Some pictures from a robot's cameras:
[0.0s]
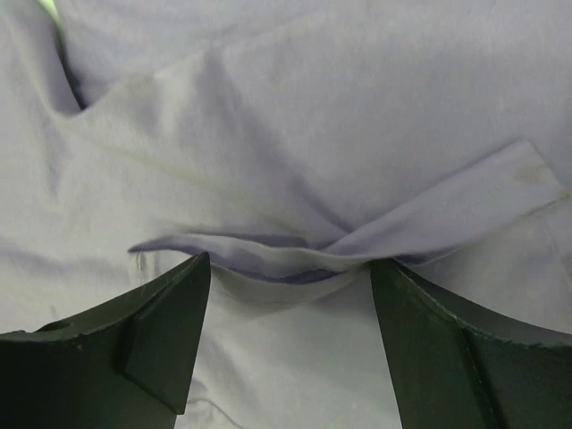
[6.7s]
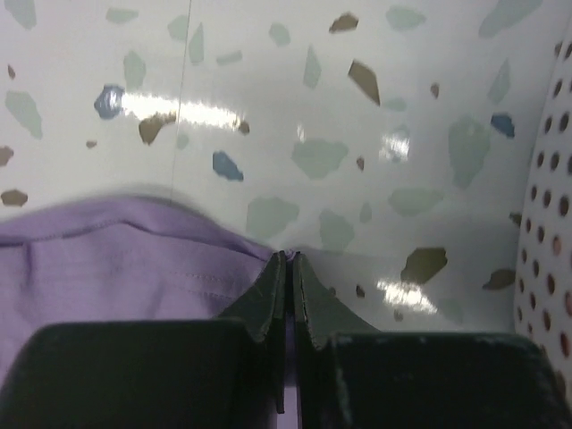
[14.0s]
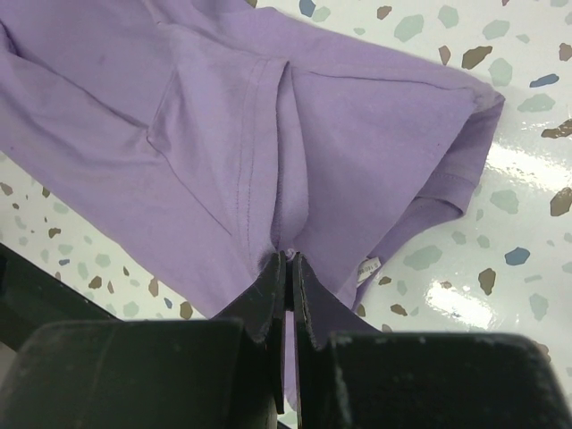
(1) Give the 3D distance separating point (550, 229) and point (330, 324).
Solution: It comes to 232 millimeters.
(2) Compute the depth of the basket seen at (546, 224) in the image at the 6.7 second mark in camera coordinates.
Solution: Around 106 millimeters.
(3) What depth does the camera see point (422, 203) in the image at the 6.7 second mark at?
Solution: 141 millimeters or so.
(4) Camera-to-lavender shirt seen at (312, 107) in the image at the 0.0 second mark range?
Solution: Roughly 148 millimeters from the viewpoint.
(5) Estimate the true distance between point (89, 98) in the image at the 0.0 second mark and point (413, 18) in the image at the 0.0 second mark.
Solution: Best guess: 160 millimeters.
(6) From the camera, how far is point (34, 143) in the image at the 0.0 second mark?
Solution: Somewhere near 199 millimeters.
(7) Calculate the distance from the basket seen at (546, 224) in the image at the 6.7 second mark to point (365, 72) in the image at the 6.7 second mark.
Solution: roughly 80 millimeters
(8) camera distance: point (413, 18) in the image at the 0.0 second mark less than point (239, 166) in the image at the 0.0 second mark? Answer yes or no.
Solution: yes
